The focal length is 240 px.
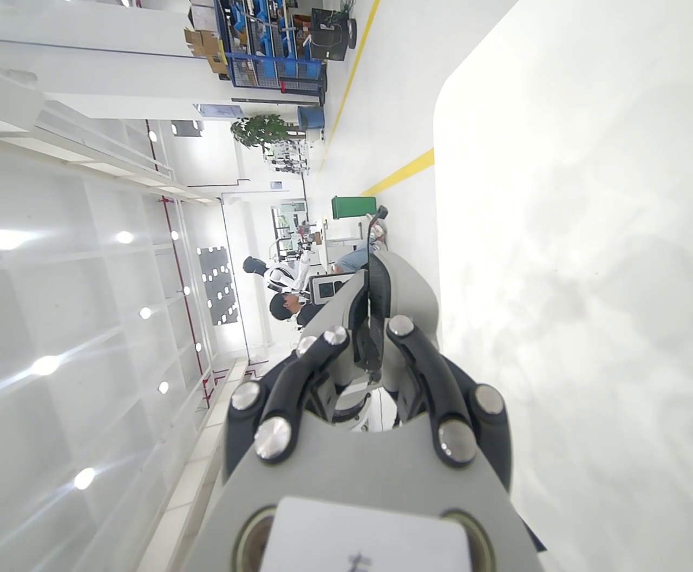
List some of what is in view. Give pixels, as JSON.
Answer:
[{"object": "black zip tie", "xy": [382, 212]}]

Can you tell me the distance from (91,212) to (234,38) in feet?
12.09

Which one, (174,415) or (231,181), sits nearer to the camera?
(174,415)

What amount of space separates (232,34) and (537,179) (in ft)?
17.12

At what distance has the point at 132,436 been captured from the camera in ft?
13.12

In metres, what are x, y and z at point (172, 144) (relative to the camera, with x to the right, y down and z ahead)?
(-4.631, -2.913, 5.743)

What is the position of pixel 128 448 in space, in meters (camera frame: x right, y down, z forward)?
(-3.864, 2.925, 3.900)

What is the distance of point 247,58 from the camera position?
11.987 ft

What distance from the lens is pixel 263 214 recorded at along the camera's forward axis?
21.130 ft

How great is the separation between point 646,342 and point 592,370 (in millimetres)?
51

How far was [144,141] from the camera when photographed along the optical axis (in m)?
5.26

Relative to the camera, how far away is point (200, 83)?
3814 mm

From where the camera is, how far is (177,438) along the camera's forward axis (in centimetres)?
488.3

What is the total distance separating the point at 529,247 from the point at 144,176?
22.061 feet

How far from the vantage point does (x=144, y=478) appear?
4068mm

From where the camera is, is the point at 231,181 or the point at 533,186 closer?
the point at 533,186

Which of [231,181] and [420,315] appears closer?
[420,315]

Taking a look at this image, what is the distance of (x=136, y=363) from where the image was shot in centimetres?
422.5
